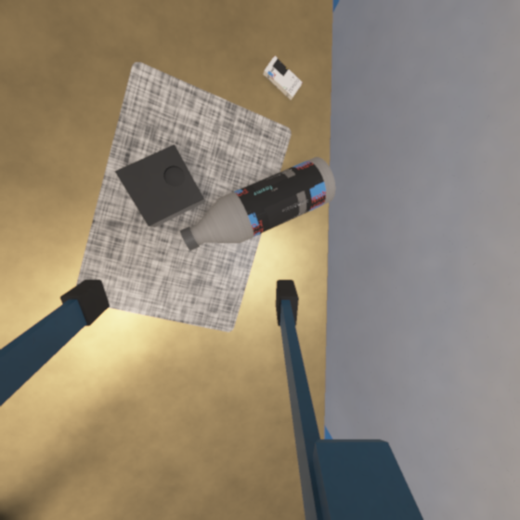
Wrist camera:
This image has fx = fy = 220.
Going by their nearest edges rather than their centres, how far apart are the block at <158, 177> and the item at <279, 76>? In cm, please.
17.0
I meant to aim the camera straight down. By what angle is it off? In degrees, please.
13
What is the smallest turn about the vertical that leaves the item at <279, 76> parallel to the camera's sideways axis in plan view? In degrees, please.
35
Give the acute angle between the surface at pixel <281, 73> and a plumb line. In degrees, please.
90
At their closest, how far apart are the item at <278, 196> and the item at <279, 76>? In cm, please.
9.8
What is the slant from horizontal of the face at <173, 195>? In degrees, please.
0
